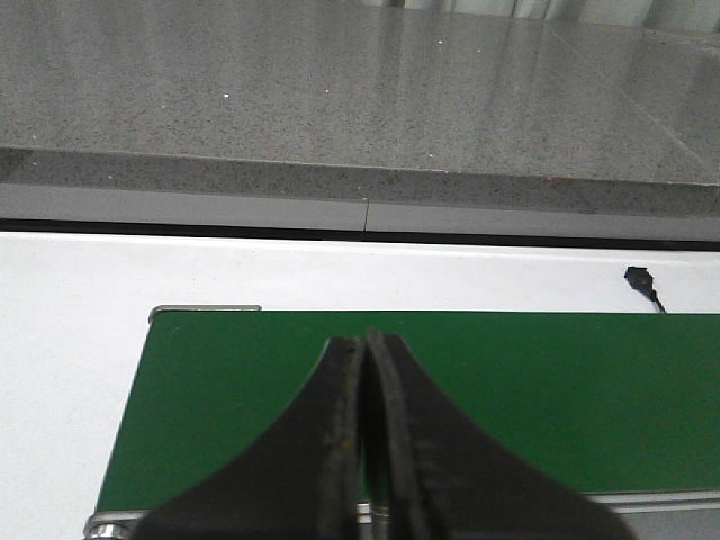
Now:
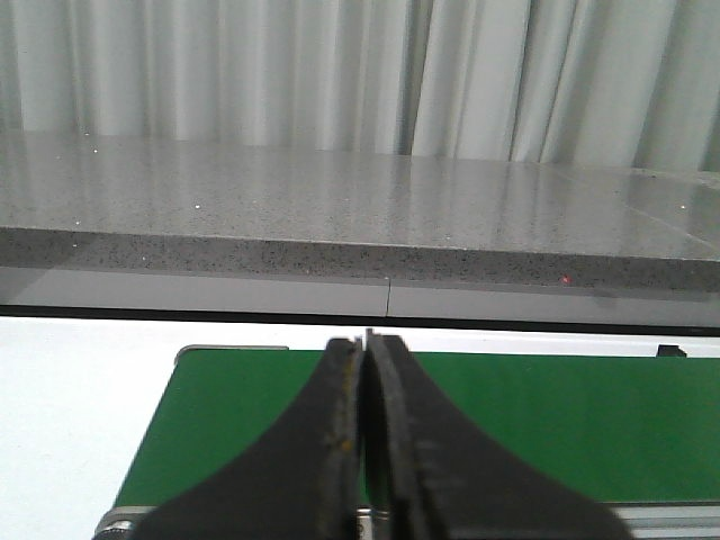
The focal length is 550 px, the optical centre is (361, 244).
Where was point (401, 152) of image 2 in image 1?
[393, 2]
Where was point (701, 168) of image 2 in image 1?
[716, 27]
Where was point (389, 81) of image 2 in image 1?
out of view
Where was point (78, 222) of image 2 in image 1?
[34, 135]
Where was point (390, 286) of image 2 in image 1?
[369, 203]
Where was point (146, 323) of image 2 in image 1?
[121, 239]
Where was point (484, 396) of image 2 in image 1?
[446, 366]
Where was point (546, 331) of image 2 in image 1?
[521, 245]
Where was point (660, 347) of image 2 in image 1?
[630, 268]
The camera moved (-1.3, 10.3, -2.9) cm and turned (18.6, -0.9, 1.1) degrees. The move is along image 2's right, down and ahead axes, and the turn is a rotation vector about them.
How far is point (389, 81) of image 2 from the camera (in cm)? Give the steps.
Same point in image 1: out of view, so can't triangulate
Depth by eye ≈ 114.8 cm
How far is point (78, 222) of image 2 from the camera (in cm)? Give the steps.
Same point in image 1: (34, 135)
Lens distortion: small
Corrected for the turn = (34, 135) rotated by (-18.6, 0.9, -1.1) degrees = (48, 322)
Disparity in y = 322 − 222 = 100 px
Pixels from centre = 322 − 244 = 78 px
Depth = (focal length × move down − pixels from centre × move ahead) / disparity = (550 × 10.3 − 78 × (-2.9)) / 100 = (5665 − (-226.2)) / 100 = 5891.2 / 100 = 58.9 cm
